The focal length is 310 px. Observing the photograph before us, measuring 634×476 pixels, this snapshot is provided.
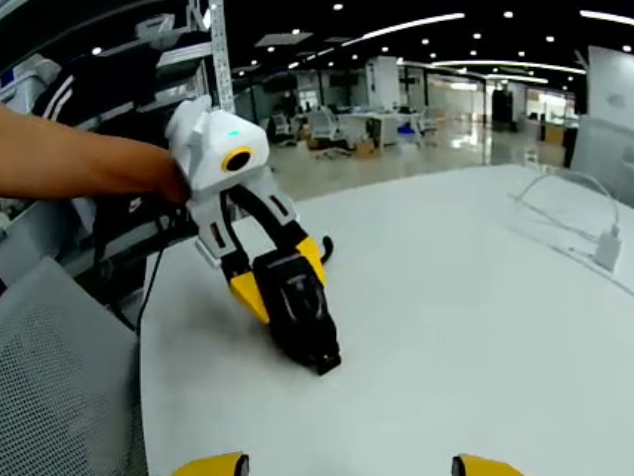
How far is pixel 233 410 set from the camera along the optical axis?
0.720 ft

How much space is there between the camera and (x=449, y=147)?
431.2 cm

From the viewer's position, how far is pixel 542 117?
13.197 feet

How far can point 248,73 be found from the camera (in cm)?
482.1

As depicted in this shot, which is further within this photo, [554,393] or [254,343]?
[254,343]

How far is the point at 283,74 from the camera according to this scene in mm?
4970

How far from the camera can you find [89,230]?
97.4cm

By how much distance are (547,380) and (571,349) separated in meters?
0.058

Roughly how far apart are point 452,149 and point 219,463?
15.905 feet

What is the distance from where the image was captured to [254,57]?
187.25 inches

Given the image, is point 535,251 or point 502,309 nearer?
point 502,309

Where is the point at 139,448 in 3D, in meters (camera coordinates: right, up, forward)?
(-0.170, -0.177, 0.205)

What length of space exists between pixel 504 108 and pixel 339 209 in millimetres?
5426

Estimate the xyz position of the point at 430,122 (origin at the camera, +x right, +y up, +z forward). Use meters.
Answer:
(1.819, 2.026, 4.823)

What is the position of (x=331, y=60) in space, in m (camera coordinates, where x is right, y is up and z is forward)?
(0.155, 3.222, 4.995)

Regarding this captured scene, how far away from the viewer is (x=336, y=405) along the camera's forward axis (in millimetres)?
212

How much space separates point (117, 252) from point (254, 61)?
501.1 cm

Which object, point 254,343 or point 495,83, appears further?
point 495,83

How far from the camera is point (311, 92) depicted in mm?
5148

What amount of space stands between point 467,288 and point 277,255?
0.218 m

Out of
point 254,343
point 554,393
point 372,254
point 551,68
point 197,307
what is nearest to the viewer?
point 554,393

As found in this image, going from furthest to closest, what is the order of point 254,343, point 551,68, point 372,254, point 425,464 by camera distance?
point 551,68, point 372,254, point 254,343, point 425,464

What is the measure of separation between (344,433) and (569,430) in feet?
0.584
